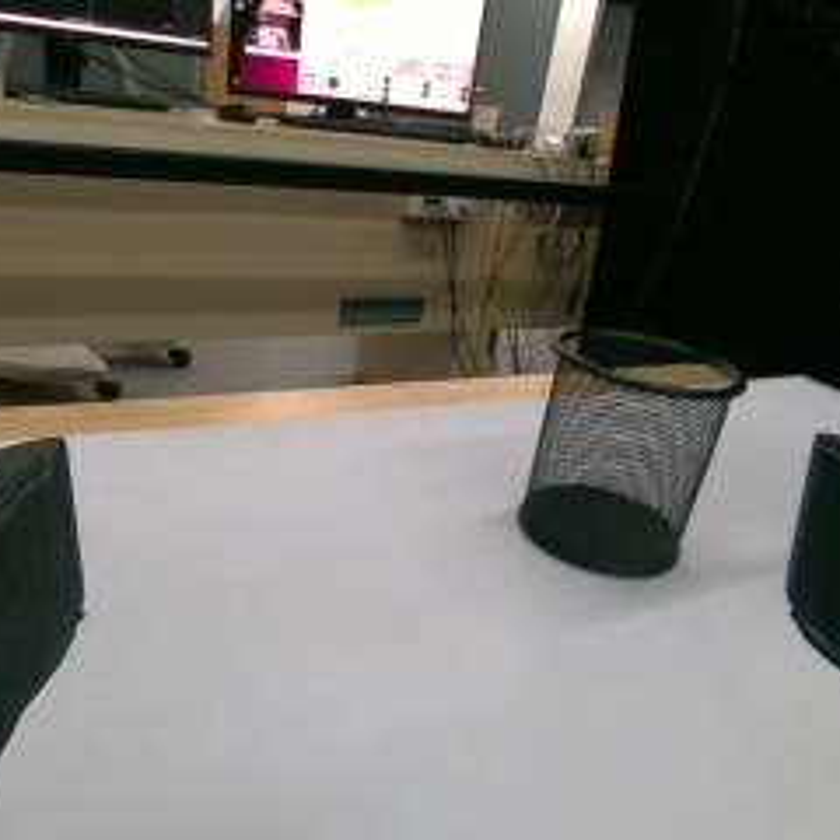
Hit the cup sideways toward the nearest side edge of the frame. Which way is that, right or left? right
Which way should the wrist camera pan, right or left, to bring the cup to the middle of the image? right
